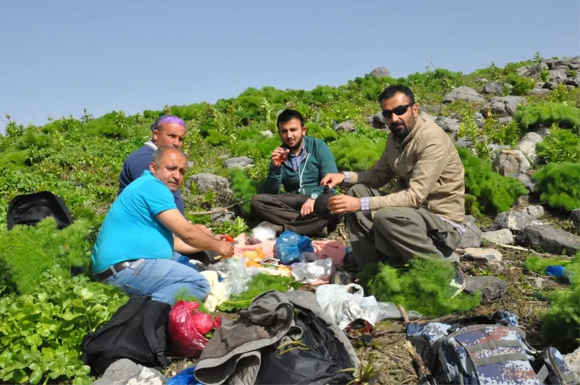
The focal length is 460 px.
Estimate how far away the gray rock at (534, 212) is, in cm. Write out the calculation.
Edges: (525, 206), (543, 217)
Actual size ~ 27.9 cm
Apparent size = sqrt((543 - 525)**2 + (217 - 206)**2) = 21 px
Distance = focal length * actual size / apparent size = 460 * 27.9 / 21 = 611.1 cm
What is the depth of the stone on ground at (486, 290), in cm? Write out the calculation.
Edges: (464, 287), (506, 290)
Actual size ~ 38.2 cm
Apparent size = sqrt((506 - 464)**2 + (290 - 287)**2) = 42 px
Distance = focal length * actual size / apparent size = 460 * 38.2 / 42 = 418.4 cm
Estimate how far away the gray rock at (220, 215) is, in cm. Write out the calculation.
Edges: (209, 216), (234, 215)
Actual size ~ 37.6 cm
Apparent size = sqrt((234 - 209)**2 + (216 - 215)**2) = 25 px
Distance = focal length * actual size / apparent size = 460 * 37.6 / 25 = 691.8 cm
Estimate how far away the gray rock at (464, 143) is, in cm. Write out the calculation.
Edges: (455, 143), (473, 143)
Actual size ~ 35.6 cm
Apparent size = 473 - 455 = 18 px
Distance = focal length * actual size / apparent size = 460 * 35.6 / 18 = 909.8 cm
